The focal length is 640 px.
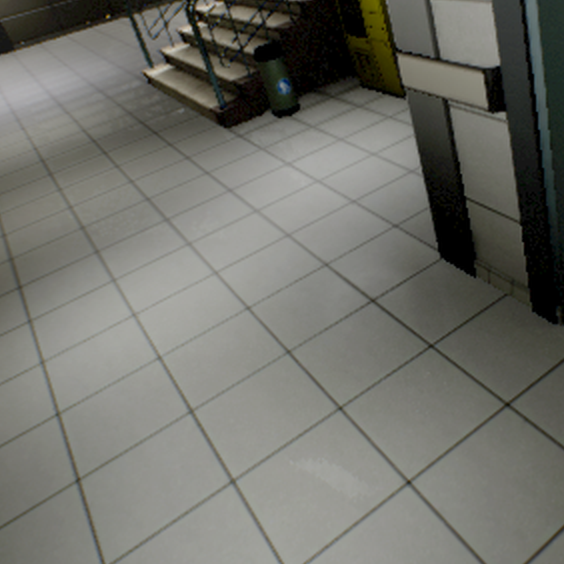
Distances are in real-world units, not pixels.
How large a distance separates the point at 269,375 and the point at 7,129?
6355mm

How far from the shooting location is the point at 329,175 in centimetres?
470

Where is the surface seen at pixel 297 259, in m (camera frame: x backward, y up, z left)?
(-3.89, 0.16, -0.12)

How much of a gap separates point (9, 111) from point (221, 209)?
545 centimetres

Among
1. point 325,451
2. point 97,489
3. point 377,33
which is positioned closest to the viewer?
point 325,451

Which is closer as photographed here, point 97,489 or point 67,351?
point 97,489

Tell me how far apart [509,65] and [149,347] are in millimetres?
2364

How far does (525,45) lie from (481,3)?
0.91 ft

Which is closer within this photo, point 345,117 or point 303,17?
point 345,117

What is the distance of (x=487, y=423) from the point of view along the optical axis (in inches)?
98.1

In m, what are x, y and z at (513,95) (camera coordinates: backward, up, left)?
(-2.24, 0.71, -0.88)

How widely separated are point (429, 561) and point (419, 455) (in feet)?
1.36

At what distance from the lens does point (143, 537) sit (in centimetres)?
266

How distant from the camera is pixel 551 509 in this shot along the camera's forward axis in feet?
6.99

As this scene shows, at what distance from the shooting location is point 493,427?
2467 mm

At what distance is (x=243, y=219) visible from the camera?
452 cm

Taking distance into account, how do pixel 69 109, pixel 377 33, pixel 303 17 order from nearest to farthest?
pixel 377 33 < pixel 303 17 < pixel 69 109

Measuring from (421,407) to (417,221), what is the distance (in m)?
1.47

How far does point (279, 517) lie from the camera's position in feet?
8.23

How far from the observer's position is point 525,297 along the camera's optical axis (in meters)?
2.90

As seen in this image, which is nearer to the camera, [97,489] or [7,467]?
[97,489]

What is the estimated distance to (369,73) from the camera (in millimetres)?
5833

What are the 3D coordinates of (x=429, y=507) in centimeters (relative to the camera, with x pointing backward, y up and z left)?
(-231, -77, -54)
